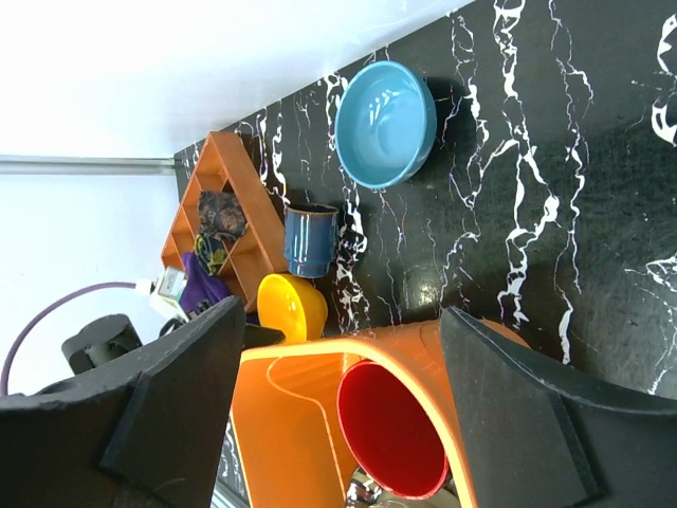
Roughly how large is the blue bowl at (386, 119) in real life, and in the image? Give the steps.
Physical size ≈ 11.5 cm
Edge pixels: (357, 181), (412, 72)
Apparent size = √((412 − 357)² + (181 − 72)²) = 122 px
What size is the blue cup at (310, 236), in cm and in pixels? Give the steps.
Physical size ≈ 9.2 cm
Edge pixels: (308, 277), (312, 203)
Apparent size = √((312 − 308)² + (277 − 203)²) = 74 px
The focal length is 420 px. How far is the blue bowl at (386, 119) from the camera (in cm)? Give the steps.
Depth = focal length × physical size ÷ apparent size = 420 × 11.5 ÷ 122 = 39.6 cm
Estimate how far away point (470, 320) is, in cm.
12.3
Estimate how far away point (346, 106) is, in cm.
42.8
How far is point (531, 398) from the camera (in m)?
0.08
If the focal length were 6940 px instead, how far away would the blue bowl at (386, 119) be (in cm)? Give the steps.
Depth = focal length × physical size ÷ apparent size = 6940 × 11.5 ÷ 122 = 654.2 cm
